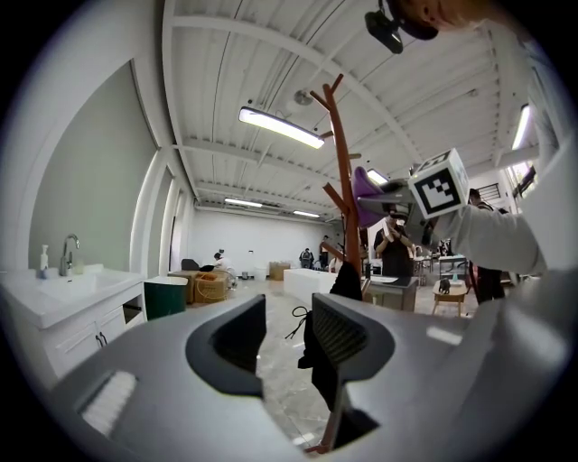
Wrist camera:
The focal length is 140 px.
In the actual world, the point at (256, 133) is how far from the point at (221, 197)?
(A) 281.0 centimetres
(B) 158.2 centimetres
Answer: A
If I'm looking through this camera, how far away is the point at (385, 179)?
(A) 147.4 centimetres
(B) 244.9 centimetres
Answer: B
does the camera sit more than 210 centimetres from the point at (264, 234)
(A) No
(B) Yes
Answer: B
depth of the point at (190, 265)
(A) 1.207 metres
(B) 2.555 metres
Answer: B
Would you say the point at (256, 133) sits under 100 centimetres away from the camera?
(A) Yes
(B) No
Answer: B
